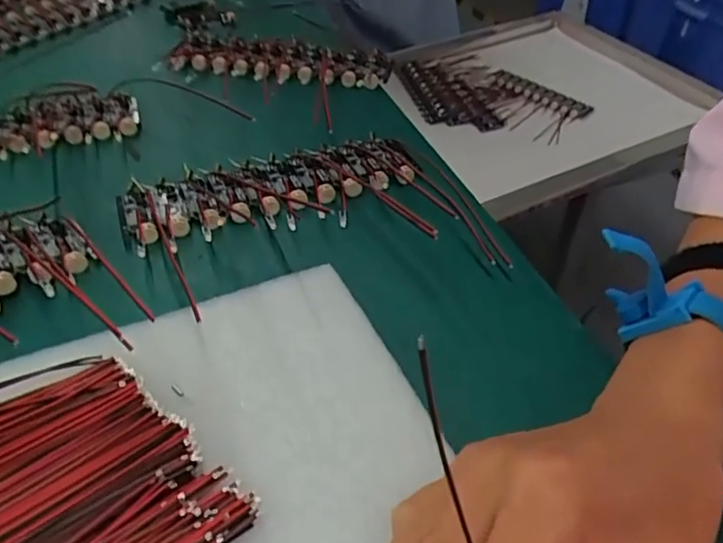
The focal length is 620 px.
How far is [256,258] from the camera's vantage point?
1.002 feet

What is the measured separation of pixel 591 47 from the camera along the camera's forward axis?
1.18 meters

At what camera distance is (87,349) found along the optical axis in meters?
0.25

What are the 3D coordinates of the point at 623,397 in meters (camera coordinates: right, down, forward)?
(0.088, 0.042, 0.208)

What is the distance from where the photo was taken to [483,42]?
3.587 feet

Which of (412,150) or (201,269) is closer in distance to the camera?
(201,269)

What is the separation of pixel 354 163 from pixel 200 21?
24.0 cm

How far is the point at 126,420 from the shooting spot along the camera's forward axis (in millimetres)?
209

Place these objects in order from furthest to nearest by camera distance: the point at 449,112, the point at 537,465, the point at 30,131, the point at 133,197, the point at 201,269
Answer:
the point at 449,112, the point at 30,131, the point at 133,197, the point at 201,269, the point at 537,465

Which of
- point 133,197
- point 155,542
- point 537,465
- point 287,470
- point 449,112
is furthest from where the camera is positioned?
point 449,112

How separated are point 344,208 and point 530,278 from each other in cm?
10.4

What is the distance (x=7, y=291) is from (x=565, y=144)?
0.77m

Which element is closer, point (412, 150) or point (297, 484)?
point (297, 484)

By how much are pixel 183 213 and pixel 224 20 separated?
257 mm

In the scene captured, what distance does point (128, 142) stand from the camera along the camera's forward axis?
0.38 m

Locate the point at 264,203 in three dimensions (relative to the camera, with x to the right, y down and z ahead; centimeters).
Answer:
(-5.2, -3.6, 33.0)

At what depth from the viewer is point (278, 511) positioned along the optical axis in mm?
202

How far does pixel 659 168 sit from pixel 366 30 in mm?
504

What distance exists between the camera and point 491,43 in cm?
109.9

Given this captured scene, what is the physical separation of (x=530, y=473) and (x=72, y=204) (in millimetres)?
278

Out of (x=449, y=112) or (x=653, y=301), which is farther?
(x=449, y=112)

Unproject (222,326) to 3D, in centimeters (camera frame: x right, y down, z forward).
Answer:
(-5.8, 2.3, 26.0)

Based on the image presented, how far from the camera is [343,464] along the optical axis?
0.705 feet
